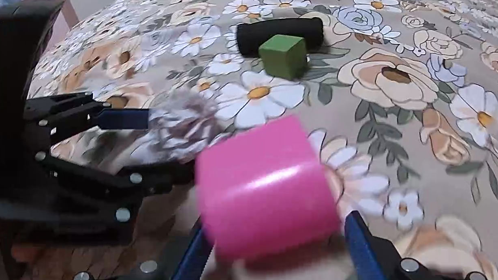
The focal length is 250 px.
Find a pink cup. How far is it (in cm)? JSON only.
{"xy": [264, 193], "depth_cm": 9.4}
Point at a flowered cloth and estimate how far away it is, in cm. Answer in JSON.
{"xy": [428, 36], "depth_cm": 23.8}
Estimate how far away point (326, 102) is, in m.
0.182
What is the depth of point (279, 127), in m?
0.113
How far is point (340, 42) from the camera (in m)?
0.233
